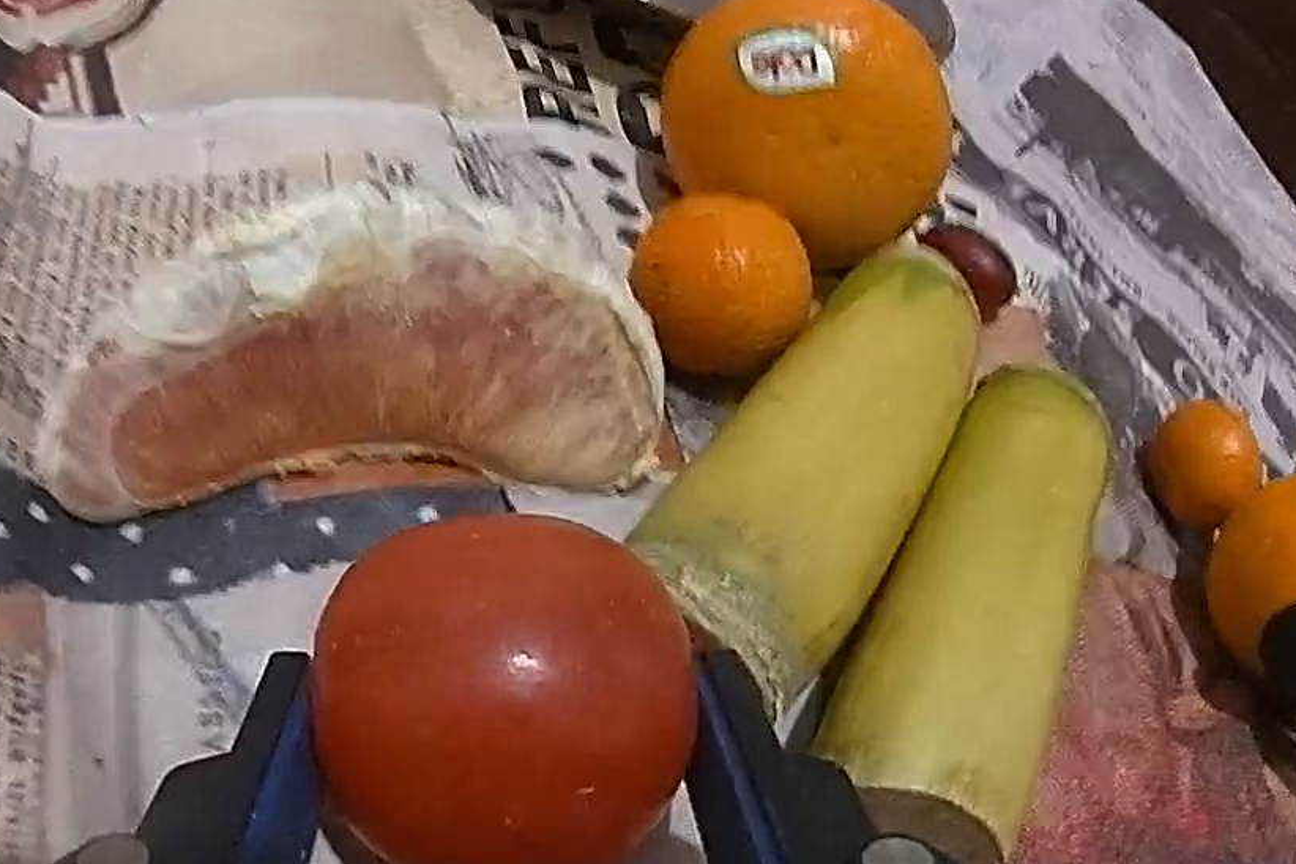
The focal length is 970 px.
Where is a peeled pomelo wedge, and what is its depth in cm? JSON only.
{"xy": [363, 320], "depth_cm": 15.0}
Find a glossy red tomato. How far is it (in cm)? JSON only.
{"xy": [503, 669], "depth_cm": 9.5}
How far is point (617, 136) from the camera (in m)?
0.235
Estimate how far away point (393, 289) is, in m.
0.151
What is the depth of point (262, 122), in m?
0.206
